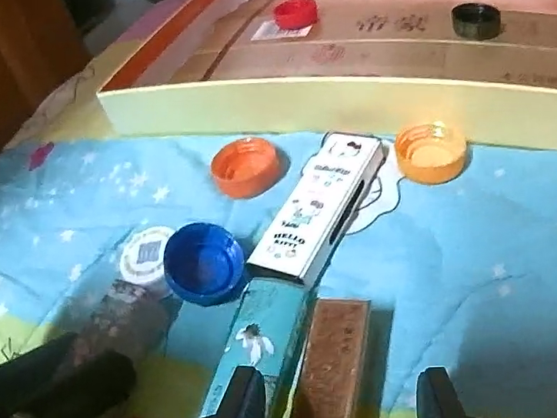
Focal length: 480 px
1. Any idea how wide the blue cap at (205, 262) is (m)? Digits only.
0.030
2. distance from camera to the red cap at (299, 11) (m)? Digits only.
0.290
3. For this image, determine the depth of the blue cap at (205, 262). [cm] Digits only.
17.4
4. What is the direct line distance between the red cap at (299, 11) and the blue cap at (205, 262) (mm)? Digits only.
204
